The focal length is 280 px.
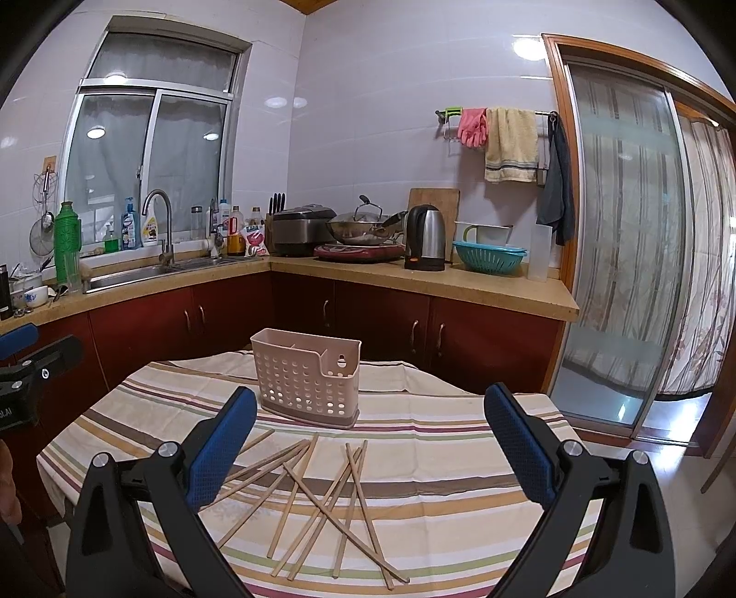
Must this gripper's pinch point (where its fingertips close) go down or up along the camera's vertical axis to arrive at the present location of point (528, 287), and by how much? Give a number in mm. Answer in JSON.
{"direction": "up", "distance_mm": 108}

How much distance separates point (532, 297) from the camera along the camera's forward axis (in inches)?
25.88

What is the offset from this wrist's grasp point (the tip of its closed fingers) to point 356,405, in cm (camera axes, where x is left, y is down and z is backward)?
(2.4, 13.3, -35.4)

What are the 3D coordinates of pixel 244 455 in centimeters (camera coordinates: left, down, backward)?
(19.9, 22.9, -37.3)

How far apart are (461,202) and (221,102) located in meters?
1.669

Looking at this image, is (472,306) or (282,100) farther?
(282,100)

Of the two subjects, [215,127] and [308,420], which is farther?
[215,127]

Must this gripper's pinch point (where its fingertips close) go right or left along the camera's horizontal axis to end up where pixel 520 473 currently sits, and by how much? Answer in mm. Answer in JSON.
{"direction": "right", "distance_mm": 51}

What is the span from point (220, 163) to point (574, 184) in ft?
6.441

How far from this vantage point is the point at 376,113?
132.2cm

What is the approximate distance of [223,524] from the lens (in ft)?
0.799

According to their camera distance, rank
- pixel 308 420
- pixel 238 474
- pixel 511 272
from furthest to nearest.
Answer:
pixel 511 272 > pixel 308 420 > pixel 238 474

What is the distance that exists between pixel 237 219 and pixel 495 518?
1587 mm

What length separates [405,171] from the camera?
1328 millimetres

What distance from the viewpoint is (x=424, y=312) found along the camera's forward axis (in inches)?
32.15

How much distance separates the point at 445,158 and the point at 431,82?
0.473m

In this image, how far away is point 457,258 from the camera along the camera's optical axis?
125.2 cm

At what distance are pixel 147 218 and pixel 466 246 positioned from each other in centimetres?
154.9

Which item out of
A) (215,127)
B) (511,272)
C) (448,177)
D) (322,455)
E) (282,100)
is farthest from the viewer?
(282,100)

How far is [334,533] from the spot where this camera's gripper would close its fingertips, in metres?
0.272

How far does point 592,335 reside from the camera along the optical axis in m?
1.155

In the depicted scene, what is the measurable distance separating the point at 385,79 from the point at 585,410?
7.406ft

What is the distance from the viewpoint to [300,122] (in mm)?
1631

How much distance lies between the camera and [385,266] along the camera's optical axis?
1.024 metres

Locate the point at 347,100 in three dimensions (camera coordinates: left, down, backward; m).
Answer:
(0.140, -1.304, -1.397)

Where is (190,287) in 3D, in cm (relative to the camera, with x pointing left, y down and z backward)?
(63.6, -8.1, -85.9)
